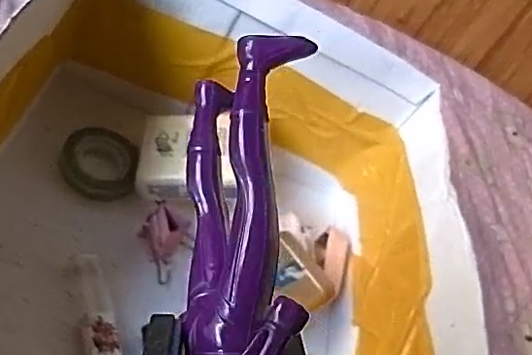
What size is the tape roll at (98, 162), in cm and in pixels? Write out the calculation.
Real size ≈ 4.7 cm
Endpoints: (58, 156), (136, 169)
Size in the image = √((136 - 58)² + (169 - 156)²) = 79 px
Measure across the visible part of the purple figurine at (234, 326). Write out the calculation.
Real size ≈ 2.2 cm
Endpoints: (182, 323), (300, 330)
Size in the image = √((300 - 182)² + (330 - 323)²) = 118 px
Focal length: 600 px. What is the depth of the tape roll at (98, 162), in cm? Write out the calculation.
Distance = focal length × real size / size in the image = 600 × 4.7 / 79 = 35.7 cm
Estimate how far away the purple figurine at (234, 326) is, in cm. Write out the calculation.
Distance = focal length × real size / size in the image = 600 × 2.2 / 118 = 11.2 cm
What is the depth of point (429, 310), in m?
0.27
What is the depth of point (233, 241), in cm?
11.4
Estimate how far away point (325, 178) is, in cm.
41.4
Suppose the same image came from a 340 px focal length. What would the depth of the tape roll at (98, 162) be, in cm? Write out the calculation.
Distance = focal length × real size / size in the image = 340 × 4.7 / 79 = 20.2 cm
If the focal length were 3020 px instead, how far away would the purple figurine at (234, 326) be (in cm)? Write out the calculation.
Distance = focal length × real size / size in the image = 3020 × 2.2 / 118 = 56.3 cm
